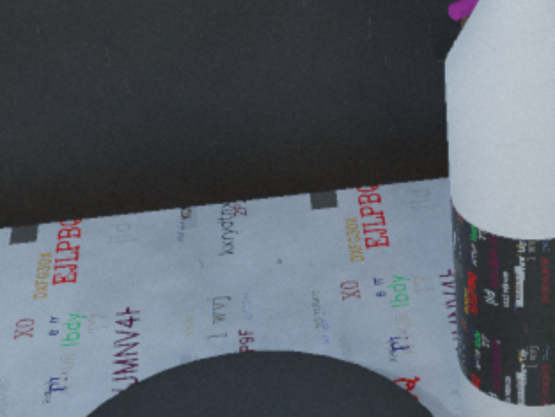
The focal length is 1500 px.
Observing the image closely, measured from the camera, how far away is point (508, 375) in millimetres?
811

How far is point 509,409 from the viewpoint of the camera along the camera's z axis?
825mm

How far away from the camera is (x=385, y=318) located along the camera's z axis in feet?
3.13

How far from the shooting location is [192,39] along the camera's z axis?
1.05m

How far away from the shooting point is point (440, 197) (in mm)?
1057

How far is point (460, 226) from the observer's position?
2.563ft

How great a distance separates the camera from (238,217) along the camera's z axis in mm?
1063

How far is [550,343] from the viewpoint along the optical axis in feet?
2.60

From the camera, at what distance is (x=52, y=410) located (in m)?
0.92
